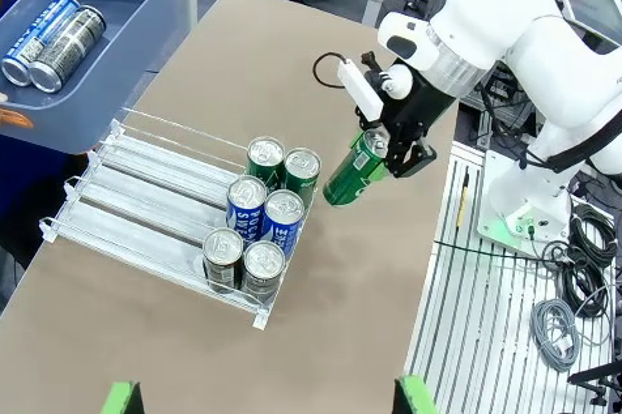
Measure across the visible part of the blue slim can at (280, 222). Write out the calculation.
Actual span ≈ 5.0 cm
Endpoints: (265, 217), (300, 228)
Span in the image = √((300 − 265)² + (228 − 217)²) = 37 px
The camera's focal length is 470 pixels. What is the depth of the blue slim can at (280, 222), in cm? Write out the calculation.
Distance from the camera = focal length × actual span / span in the image = 470 × 5.0 / 37 = 63.5 cm
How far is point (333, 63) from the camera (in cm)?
93.6
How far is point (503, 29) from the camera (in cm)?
41.1
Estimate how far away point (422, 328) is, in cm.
84.0
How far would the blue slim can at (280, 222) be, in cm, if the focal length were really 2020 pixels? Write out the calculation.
Distance from the camera = focal length × actual span / span in the image = 2020 × 5.0 / 37 = 273.0 cm
